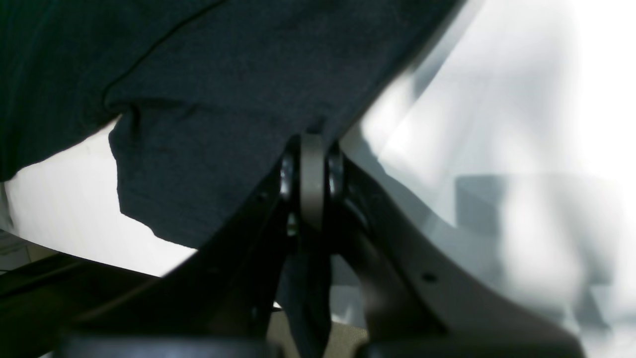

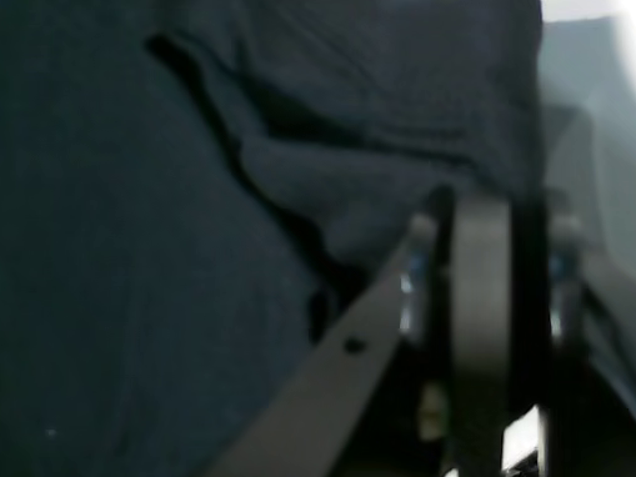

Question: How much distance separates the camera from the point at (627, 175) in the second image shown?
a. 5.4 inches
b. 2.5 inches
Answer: a

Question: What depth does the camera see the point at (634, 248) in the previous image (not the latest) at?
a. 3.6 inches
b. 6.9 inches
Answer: a

